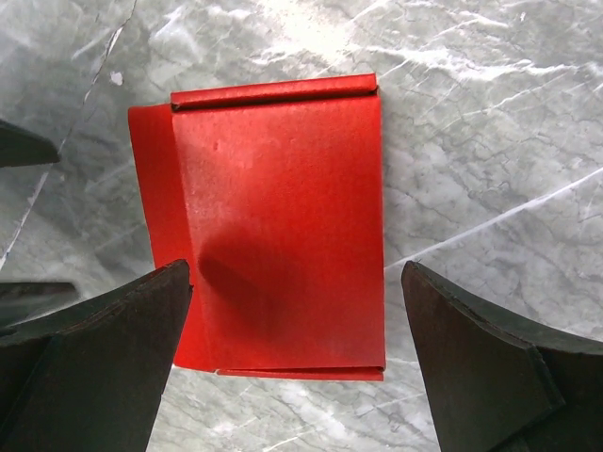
**How far back from the lens is the paper box near x=283, y=217?**
About 145 millimeters

**Which has the larger distance to the camera, the point at x=174, y=381 or the point at x=215, y=199?**
The point at x=174, y=381

**How far off is the point at x=433, y=279 from whoever took this picture?**
About 121 millimeters

